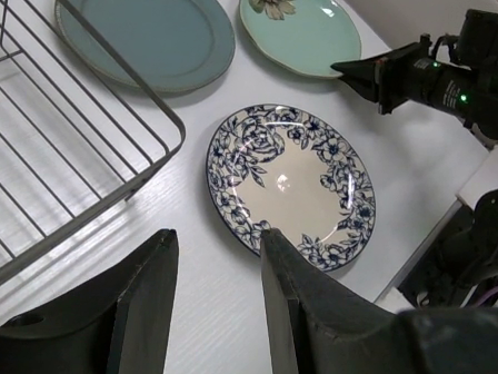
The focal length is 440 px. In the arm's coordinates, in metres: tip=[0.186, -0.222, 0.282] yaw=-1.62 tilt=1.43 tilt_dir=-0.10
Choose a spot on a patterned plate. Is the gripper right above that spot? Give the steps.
Patterned plate: pixel (284, 171)
Where the gripper would land: (120, 360)
Error right in the picture ~ 0.161 m
Error up in the picture ~ 0.218 m
Picture right, in the arm's axes = (cos(yaw), sin(yaw)) = (cos(-1.62), sin(-1.62)) = (-0.049, -0.999)
Picture up, in the arm's axes = (-sin(yaw), cos(yaw)) = (0.999, -0.049)
Move = error right * picture right + error up * picture up = 0.161 * (-0.049, -0.999) + 0.218 * (0.999, -0.049) = (0.210, -0.172) m
Goal = tip + move = (0.186, -0.222) + (0.210, -0.172) = (0.396, -0.394) m
Length of the move = sqrt(0.210**2 + (-0.172)**2) = 0.271 m
Lined up (within 0.02 m)? 0.271 >= 0.02, so no
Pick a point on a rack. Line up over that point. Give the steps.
Rack: pixel (7, 146)
Where the gripper would land: (120, 360)
Error right in the picture ~ -0.133 m
Error up in the picture ~ 0.187 m
Picture right, in the arm's axes = (cos(yaw), sin(yaw)) = (cos(-1.62), sin(-1.62)) = (-0.049, -0.999)
Picture up, in the arm's axes = (-sin(yaw), cos(yaw)) = (0.999, -0.049)
Move = error right * picture right + error up * picture up = -0.133 * (-0.049, -0.999) + 0.187 * (0.999, -0.049) = (0.193, 0.124) m
Goal = tip + move = (0.186, -0.222) + (0.193, 0.124) = (0.379, -0.098) m
Length of the move = sqrt(0.193**2 + 0.124**2) = 0.229 m
Lined up to begin with (within 0.02 m)? 0.229 >= 0.02, so no
